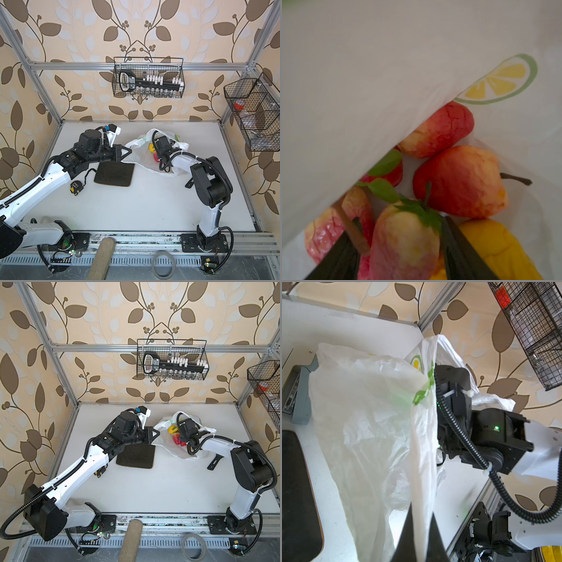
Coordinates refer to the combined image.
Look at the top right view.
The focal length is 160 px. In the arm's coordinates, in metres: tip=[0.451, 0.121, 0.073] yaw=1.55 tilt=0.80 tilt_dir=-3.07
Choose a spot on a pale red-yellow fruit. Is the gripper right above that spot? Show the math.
Pale red-yellow fruit: pixel (403, 244)
Spot straight below the gripper: (401, 223)
Error right in the picture ≈ 0.001 m
Error up in the picture ≈ -0.011 m
Picture right, in the arm's axes = (cos(yaw), sin(yaw)) = (cos(1.55), sin(1.55)) = (0.021, 1.000)
Picture up, in the arm's axes = (-sin(yaw), cos(yaw)) = (-1.000, 0.021)
Move = error right · picture right + error up · picture up = 0.001 · (0.021, 1.000) + (-0.011) · (-1.000, 0.021) = (0.011, 0.001) m
Goal = tip + move = (0.451, 0.121) + (0.011, 0.001) = (0.462, 0.122) m
Length of the move = √(0.011² + 0.001²) = 0.011 m
Lined up (within 0.02 m)? 0.011 < 0.02, so yes
